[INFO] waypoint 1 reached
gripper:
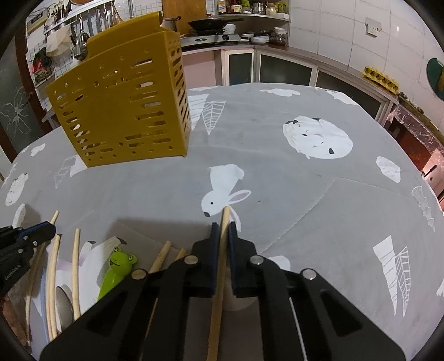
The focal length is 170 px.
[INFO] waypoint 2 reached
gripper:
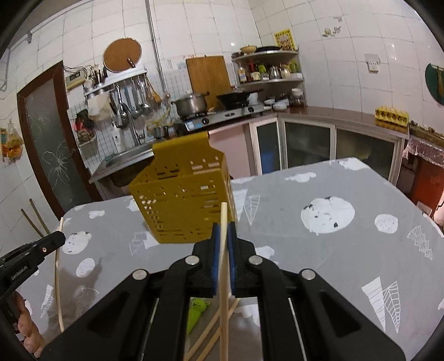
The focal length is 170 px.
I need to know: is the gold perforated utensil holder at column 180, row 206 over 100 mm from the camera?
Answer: yes
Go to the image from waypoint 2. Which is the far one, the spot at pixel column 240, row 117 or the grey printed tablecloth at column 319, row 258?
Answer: the spot at pixel column 240, row 117
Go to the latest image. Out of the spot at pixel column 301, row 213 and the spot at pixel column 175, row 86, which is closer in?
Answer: the spot at pixel column 301, row 213
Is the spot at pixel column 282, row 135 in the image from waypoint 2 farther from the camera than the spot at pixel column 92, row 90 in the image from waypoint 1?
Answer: yes
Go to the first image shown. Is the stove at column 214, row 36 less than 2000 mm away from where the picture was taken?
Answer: yes
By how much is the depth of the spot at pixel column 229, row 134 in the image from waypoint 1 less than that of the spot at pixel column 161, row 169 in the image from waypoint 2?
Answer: 107 mm
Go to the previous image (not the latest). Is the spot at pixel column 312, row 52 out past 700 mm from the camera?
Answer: yes
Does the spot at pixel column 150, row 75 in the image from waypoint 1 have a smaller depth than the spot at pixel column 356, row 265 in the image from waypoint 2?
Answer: yes
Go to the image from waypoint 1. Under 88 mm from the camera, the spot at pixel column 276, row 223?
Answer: no
